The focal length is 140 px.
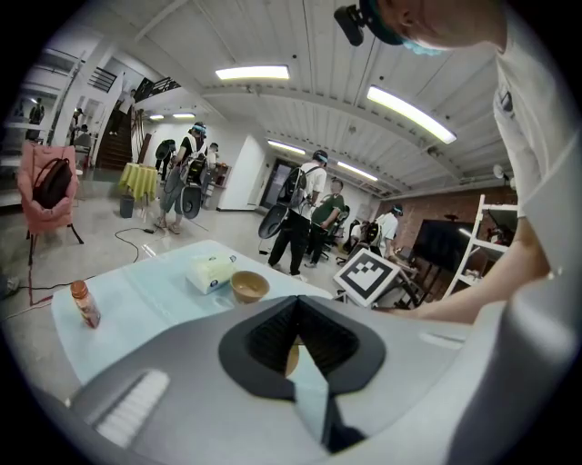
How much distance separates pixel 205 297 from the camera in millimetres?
302

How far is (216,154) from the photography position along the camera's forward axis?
3416 mm

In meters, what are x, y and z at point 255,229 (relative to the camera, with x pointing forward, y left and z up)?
(3.477, 1.000, 0.065)

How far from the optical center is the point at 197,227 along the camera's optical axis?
2185 mm

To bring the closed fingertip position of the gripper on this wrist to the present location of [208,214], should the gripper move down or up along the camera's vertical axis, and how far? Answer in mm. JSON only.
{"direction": "up", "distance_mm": 470}

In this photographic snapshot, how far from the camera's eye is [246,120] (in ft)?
10.589

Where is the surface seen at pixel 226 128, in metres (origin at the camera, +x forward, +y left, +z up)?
(3.300, 2.002, 3.111)

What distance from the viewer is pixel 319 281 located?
215.5 cm

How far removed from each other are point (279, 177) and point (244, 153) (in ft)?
5.278

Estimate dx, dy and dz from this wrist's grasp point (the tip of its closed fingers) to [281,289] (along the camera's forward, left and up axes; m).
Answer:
(0.374, 0.053, -0.160)

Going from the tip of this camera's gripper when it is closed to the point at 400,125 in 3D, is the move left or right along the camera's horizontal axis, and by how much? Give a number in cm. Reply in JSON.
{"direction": "right", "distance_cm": 180.7}

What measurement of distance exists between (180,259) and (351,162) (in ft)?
14.870

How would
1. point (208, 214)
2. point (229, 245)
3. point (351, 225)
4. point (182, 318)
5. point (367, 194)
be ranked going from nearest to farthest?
point (182, 318)
point (229, 245)
point (208, 214)
point (351, 225)
point (367, 194)

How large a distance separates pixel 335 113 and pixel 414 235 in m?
3.277

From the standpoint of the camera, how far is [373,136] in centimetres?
232.1

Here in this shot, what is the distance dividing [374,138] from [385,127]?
0.769 metres

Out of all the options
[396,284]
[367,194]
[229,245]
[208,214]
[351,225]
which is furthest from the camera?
[367,194]

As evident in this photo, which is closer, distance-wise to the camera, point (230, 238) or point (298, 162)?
point (230, 238)

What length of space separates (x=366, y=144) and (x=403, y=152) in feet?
2.875

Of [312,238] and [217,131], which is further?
[217,131]

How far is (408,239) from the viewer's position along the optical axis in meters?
2.879

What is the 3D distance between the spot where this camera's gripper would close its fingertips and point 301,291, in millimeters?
446

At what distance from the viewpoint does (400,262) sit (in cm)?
219.9

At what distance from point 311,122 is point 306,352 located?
379.5cm

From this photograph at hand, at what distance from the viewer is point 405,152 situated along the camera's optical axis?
7.264ft

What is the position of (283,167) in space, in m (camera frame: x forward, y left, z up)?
(4.755, 0.381, 2.369)

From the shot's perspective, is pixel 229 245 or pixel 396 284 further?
pixel 229 245
